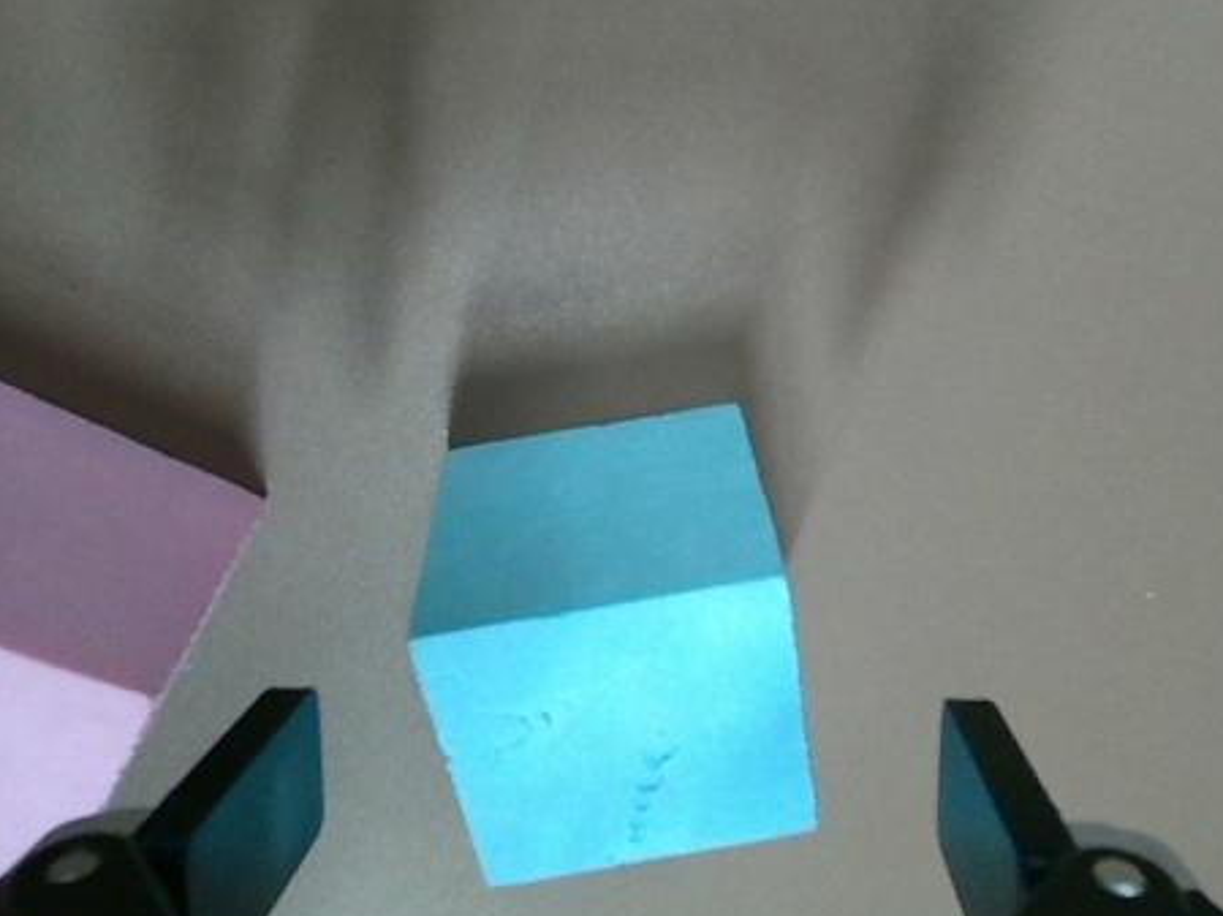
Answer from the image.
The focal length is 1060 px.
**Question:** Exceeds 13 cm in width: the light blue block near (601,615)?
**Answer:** no

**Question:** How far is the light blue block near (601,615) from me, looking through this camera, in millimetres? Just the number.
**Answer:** 165

